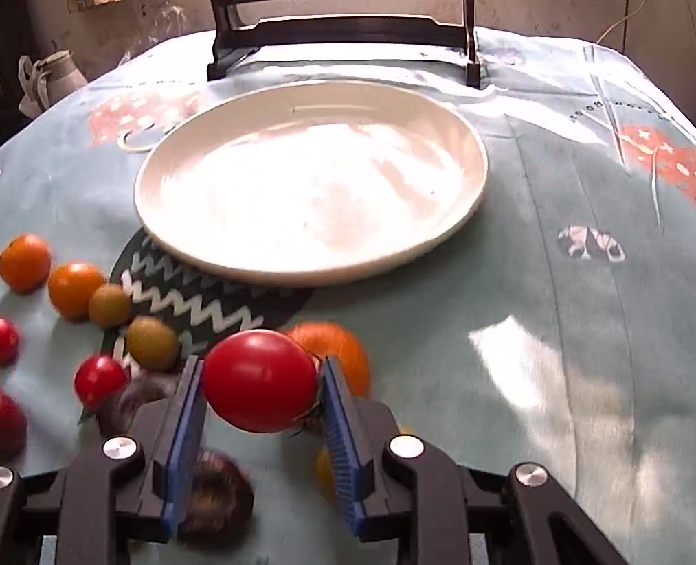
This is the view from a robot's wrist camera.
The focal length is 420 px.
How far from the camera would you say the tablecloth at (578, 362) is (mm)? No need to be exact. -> Approx. 191 millimetres.
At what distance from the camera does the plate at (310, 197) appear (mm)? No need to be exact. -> Approx. 293 millimetres.
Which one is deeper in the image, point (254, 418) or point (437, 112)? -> Point (437, 112).
